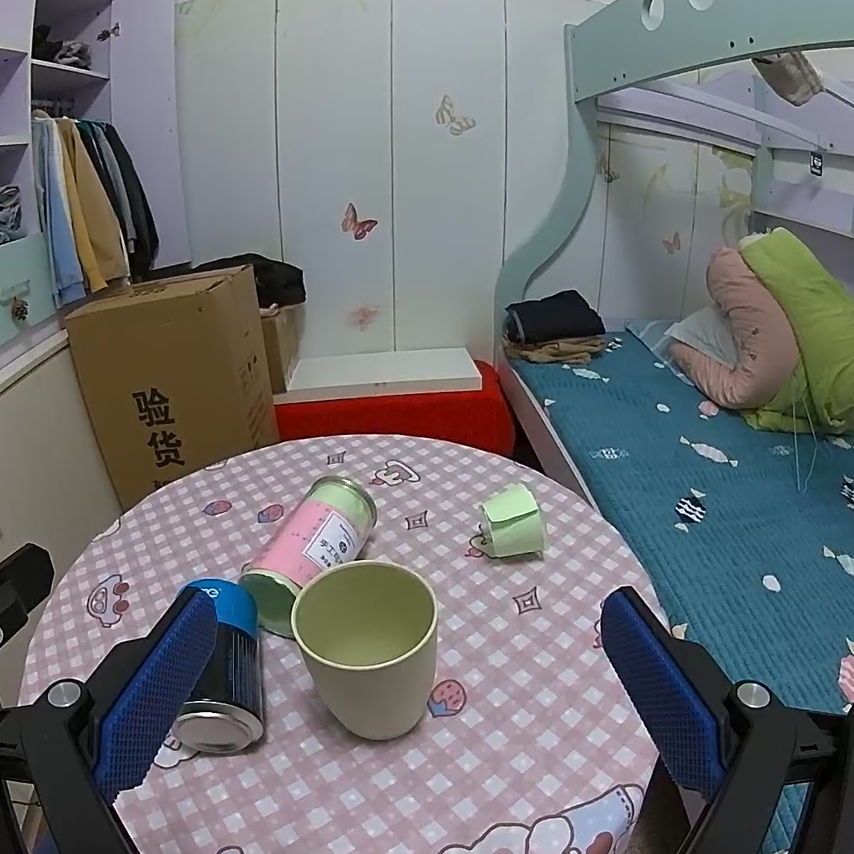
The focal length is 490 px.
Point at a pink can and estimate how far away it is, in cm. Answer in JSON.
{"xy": [325, 531], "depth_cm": 38.3}
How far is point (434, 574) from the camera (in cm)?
42.7
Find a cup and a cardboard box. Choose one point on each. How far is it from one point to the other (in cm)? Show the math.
Cup: pixel (365, 622), depth ≈ 30.3 cm
Cardboard box: pixel (276, 325), depth ≈ 147.9 cm
Offset across the image ≈ 63.9 cm
Depth offset = 147.9 - 30.3 = 117.6 cm
Total distance = √(offset across the image² + depth offset²) = √(63.9² + 117.6²) = 133.8 cm
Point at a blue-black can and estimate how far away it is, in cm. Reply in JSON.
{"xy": [223, 715], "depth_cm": 24.9}
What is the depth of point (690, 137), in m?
1.401
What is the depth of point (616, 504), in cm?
95.5
